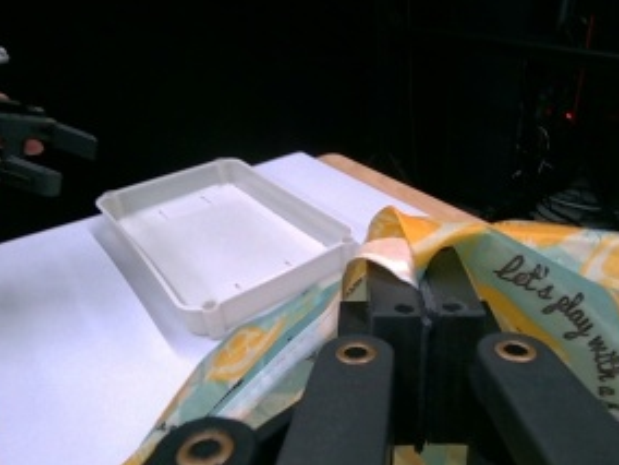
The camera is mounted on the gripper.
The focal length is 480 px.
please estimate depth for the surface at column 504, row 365 0.06 metres
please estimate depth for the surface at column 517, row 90 1.57 metres
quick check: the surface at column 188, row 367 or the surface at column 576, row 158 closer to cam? The surface at column 188, row 367
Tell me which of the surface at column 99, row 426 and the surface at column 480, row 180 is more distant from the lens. The surface at column 480, row 180
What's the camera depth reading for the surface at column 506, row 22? 1.46 metres
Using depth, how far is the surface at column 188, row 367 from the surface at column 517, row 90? 1.54 metres
